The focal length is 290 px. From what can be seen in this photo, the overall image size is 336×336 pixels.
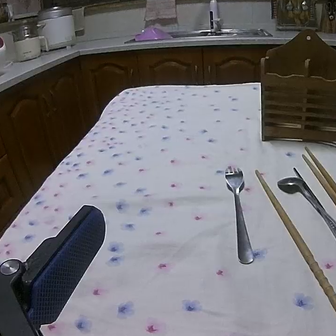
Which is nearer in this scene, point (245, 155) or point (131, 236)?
point (131, 236)

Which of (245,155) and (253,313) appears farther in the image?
(245,155)

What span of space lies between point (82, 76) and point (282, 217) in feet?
4.974

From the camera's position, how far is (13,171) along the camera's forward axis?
1.074 metres

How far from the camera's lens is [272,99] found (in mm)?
424

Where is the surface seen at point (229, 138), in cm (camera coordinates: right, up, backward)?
(10.5, 5.1, -48.2)

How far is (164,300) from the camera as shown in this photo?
0.235 meters

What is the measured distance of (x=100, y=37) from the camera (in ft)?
6.408

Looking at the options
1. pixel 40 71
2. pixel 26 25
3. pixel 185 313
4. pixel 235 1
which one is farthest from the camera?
pixel 235 1

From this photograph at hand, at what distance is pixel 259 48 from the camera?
4.221 feet

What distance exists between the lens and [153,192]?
1.228 feet

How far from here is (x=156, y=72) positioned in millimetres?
1464

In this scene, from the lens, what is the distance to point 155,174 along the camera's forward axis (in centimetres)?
41.4

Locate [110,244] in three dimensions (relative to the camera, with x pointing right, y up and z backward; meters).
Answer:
(-0.064, -0.083, -0.302)

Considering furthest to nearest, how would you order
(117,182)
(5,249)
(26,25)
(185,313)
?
1. (26,25)
2. (117,182)
3. (5,249)
4. (185,313)

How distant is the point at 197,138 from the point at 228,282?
0.296m

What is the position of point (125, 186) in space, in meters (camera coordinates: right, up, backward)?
(-0.059, -0.026, -0.393)

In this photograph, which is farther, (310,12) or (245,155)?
(310,12)

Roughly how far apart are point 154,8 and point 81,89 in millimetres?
760

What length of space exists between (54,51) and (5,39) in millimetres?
337

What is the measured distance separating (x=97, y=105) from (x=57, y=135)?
0.354 metres

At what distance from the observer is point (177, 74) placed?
4.745 ft

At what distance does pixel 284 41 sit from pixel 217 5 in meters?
0.594
